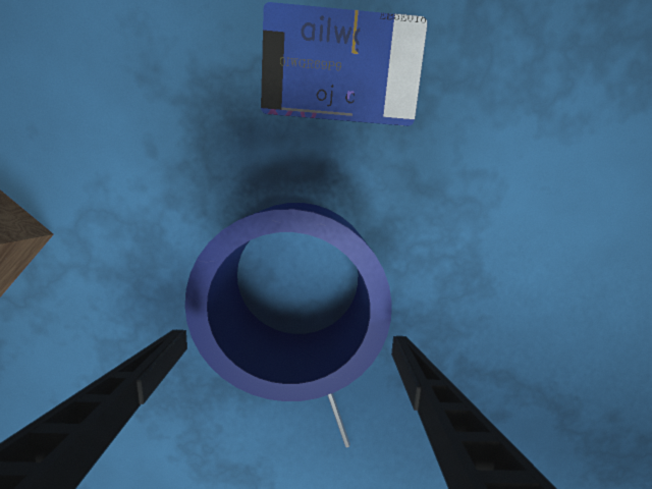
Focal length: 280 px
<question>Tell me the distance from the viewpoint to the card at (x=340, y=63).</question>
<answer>15.2 centimetres</answer>
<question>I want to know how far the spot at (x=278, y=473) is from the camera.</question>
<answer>21.0 centimetres</answer>
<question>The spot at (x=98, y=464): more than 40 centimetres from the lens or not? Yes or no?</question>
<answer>no</answer>
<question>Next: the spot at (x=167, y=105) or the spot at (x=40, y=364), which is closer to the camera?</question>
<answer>the spot at (x=167, y=105)</answer>
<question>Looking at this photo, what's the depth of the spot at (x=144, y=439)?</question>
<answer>20.2 centimetres</answer>
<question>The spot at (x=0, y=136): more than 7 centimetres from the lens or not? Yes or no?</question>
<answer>yes</answer>
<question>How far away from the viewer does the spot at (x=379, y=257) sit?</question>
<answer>17.6 centimetres</answer>
